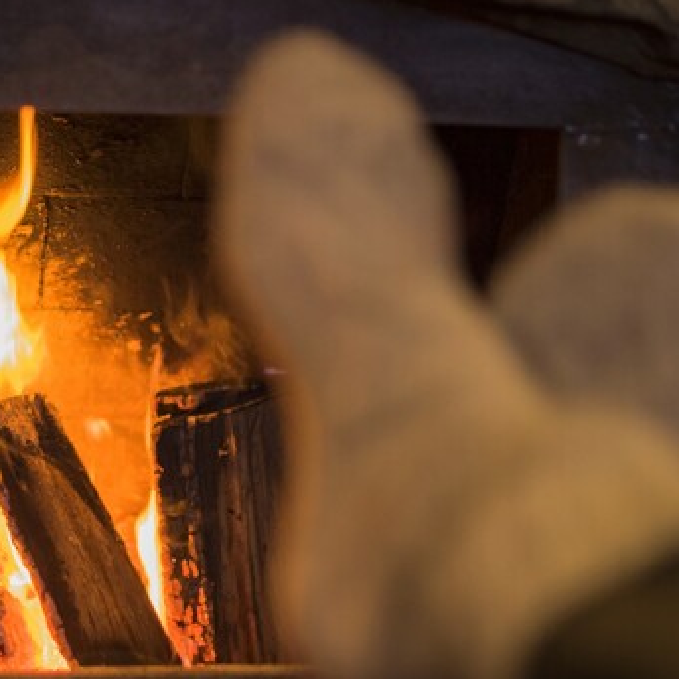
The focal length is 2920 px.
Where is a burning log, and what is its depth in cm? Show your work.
Location: (220, 516)
Endpoints: (212, 383), (229, 662)
Apparent span = sqrt((229 - 212)**2 + (662 - 383)**2) = 280 px
True span ~ 21.8 cm
Distance = focal length * true span / apparent span = 2920 * 21.8 / 280 = 227.3 cm
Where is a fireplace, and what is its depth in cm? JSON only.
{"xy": [64, 332], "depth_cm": 242.8}
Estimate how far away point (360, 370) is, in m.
1.367
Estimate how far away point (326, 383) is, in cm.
138.3
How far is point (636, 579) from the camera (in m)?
1.229
